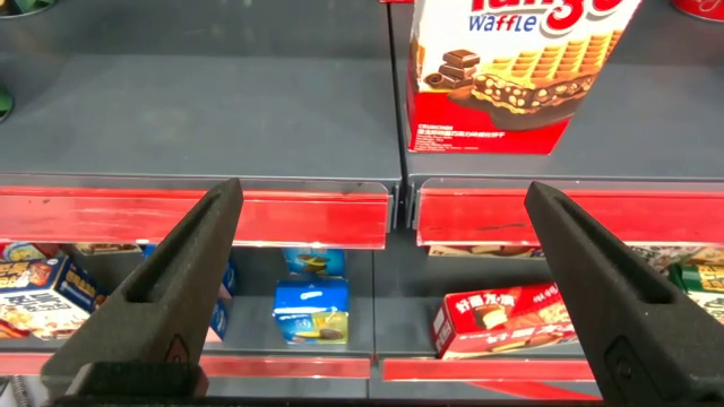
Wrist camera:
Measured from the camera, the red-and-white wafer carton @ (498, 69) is 19.2 cm away.
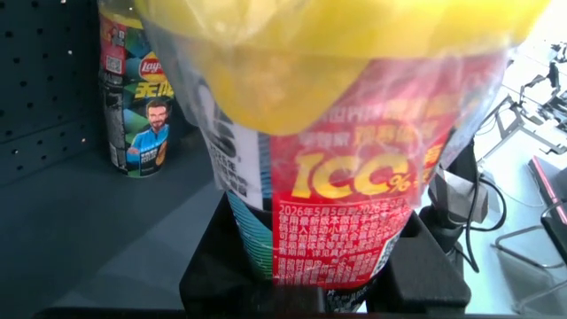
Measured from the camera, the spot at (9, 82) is 27.2 cm away.
